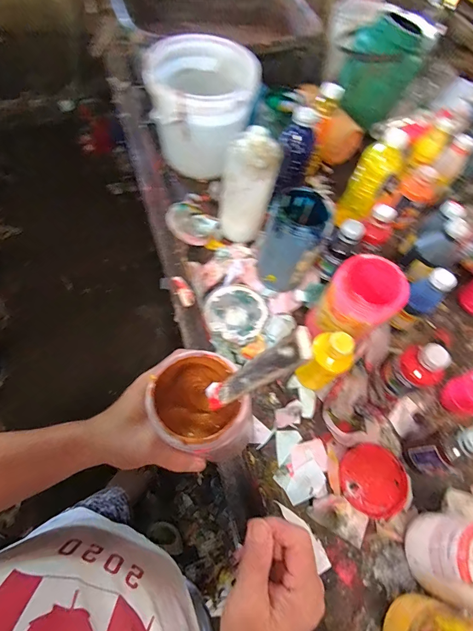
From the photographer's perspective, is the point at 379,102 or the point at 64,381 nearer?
the point at 379,102

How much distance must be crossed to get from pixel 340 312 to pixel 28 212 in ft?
6.536

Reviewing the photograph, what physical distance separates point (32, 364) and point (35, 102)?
1.573 meters

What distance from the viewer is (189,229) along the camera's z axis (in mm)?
643

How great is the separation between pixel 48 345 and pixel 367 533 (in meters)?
1.704

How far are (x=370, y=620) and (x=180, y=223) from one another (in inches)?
25.73

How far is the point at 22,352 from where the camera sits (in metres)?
1.660

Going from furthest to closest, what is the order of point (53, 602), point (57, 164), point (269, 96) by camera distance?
point (57, 164) > point (269, 96) > point (53, 602)

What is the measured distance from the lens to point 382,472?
0.503m

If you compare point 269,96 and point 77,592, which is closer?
point 77,592

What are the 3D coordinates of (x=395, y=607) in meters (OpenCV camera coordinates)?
(0.201, 0.368, 0.429)

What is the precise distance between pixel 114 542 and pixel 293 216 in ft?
1.711

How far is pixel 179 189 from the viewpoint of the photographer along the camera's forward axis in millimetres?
760

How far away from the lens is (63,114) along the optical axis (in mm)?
2074

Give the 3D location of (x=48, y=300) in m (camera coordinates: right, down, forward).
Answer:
(-0.911, -0.070, 1.647)

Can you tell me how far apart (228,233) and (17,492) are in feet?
1.637

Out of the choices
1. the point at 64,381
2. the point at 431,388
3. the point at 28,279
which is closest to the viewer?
the point at 431,388

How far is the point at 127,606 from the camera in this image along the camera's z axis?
30.6 cm

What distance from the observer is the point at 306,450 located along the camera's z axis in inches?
20.03

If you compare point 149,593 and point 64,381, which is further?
point 64,381

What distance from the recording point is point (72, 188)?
2.043m

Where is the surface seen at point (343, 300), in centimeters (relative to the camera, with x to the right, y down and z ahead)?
(14.9, -2.0, 47.2)

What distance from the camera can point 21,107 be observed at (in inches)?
80.51
